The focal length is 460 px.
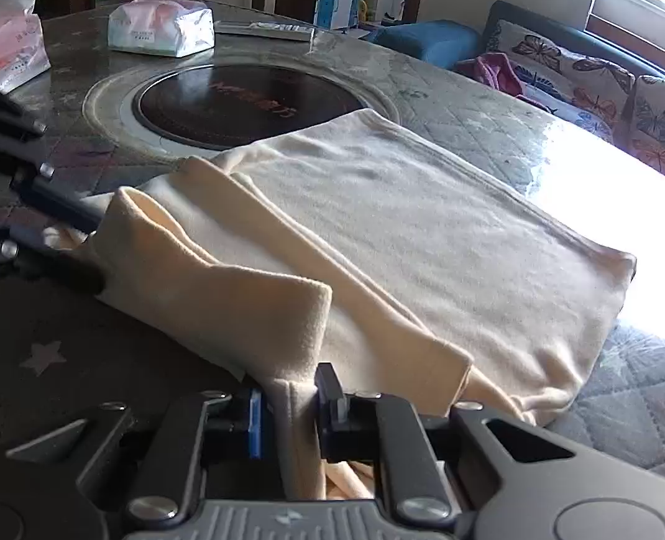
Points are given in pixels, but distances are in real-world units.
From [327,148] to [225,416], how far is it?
296 mm

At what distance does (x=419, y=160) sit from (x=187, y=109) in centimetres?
21.9

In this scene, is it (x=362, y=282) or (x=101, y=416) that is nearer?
(x=101, y=416)

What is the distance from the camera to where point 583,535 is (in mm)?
49

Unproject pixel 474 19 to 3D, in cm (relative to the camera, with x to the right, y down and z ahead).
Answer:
(65.5, -110.1, 177.4)

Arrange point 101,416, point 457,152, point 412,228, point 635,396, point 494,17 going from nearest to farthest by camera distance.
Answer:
point 101,416
point 635,396
point 412,228
point 457,152
point 494,17

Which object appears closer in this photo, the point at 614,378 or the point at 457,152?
the point at 614,378

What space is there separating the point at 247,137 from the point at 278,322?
0.28 m

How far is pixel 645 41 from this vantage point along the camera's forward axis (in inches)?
61.76

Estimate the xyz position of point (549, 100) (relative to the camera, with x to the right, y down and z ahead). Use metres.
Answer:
(0.791, -0.597, 1.450)

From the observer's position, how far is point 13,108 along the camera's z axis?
18.8 centimetres

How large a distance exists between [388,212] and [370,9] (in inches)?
164.29

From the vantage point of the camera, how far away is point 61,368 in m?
0.18

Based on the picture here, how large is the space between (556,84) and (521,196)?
1.50 m

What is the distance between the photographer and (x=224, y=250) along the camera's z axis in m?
0.24

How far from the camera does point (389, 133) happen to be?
15.81 inches

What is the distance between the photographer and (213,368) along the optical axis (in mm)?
195

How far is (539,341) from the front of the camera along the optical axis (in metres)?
0.23

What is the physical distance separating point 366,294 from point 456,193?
0.16m

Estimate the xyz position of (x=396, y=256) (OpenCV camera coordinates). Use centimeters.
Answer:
(3.8, -0.8, 27.2)

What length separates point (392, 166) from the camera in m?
0.35

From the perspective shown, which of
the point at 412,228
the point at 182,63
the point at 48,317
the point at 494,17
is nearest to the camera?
the point at 48,317

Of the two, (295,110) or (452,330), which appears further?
(295,110)
